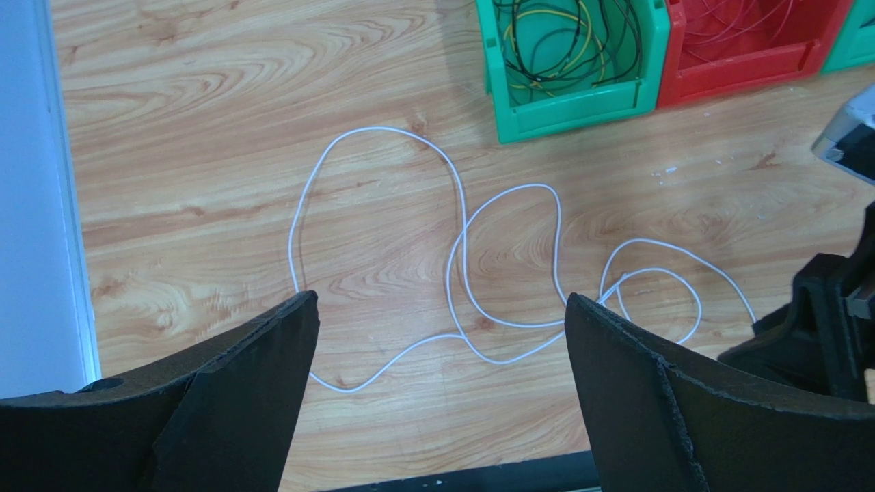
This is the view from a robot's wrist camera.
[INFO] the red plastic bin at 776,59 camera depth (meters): 0.317
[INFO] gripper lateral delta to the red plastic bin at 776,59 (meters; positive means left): -0.239
